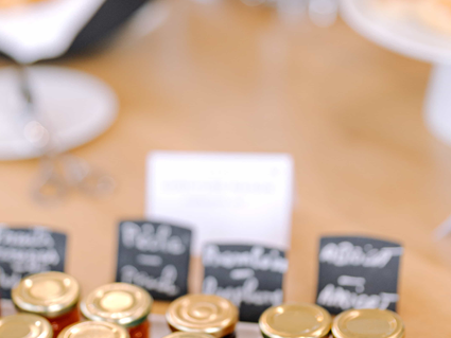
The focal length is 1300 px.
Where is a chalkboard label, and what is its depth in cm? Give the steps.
Location: (244, 276)
Edges: (202, 258), (281, 290)
Size in the image = sqrt((281 - 202)^2 + (290 - 258)^2) = 85 px
Real size: about 5.8 cm
Depth = focal length * real size / size in the image = 1300 * 5.8 / 85 = 88.7 cm
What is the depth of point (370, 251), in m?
0.84
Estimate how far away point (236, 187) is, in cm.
95.0
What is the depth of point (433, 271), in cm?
92.4
